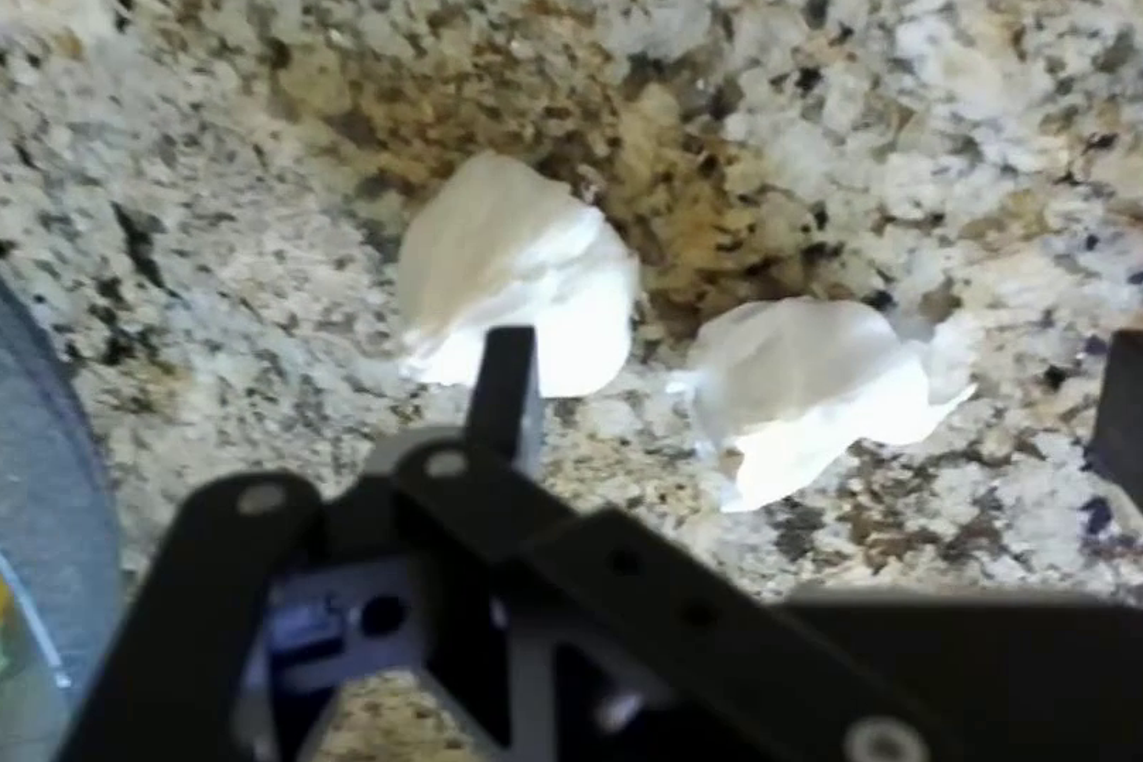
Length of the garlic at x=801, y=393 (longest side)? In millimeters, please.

71 mm

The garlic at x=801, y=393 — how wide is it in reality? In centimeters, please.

3.5 cm

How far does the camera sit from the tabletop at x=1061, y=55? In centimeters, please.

21.4 cm

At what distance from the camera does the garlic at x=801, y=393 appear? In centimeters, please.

22.6 cm

